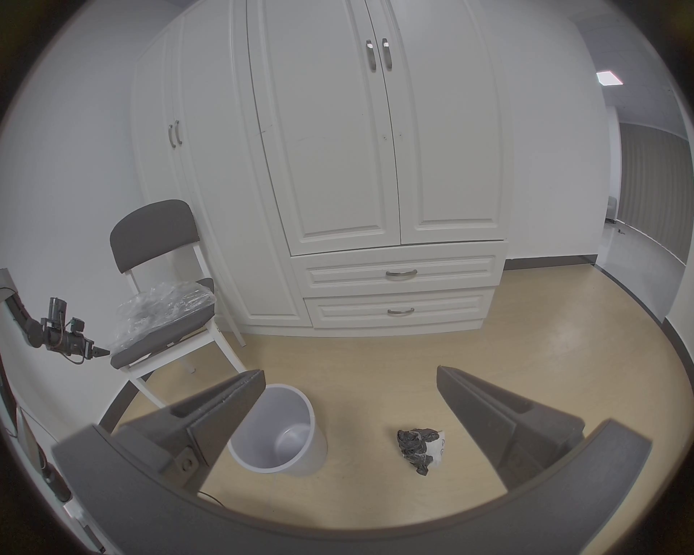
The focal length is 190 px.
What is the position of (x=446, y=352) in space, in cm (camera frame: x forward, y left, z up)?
(70.6, -42.2, -31.2)

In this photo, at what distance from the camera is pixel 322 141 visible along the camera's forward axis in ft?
1.567

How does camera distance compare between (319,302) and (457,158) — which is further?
(319,302)

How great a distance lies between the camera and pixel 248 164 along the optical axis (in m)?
0.527

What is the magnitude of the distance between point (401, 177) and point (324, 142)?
9.80 inches

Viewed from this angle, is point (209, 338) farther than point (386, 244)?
No

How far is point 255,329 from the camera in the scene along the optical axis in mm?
956

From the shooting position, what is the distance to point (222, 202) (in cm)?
60.3

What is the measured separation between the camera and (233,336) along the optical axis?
0.988m

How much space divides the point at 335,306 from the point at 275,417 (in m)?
0.466

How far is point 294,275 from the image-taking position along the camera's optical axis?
72.2 cm

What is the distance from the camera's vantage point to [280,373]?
73.8cm

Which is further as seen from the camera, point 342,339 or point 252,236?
point 342,339

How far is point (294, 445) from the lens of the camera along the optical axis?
46.7 cm

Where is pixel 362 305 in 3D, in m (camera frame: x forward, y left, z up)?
(0.757, -0.061, -0.112)

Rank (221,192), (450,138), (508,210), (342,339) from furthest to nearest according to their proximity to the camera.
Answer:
(342,339), (221,192), (508,210), (450,138)

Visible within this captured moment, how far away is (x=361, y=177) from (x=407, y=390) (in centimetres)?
73.2

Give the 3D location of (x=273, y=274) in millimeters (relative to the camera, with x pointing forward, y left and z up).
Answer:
(736, 300, 17)

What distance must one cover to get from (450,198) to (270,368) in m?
0.972

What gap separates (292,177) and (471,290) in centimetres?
76.4

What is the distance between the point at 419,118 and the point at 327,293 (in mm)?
664

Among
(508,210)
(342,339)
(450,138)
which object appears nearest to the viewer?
(450,138)

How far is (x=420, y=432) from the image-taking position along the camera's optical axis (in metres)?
0.351
